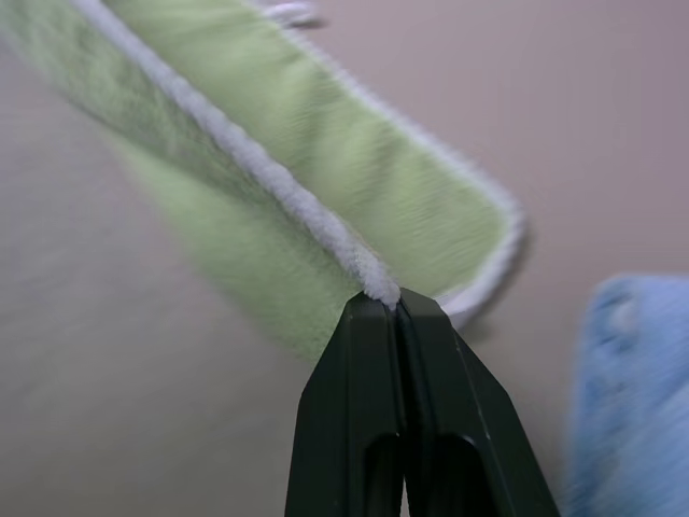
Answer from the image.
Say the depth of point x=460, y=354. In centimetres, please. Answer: 7.0 cm
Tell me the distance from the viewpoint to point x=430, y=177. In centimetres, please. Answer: 20.2 cm
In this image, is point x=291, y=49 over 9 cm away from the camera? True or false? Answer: true
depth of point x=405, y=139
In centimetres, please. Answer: 21.3 cm
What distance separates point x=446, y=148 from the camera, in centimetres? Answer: 21.2 cm
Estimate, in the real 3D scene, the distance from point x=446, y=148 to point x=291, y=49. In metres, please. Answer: 0.104 m
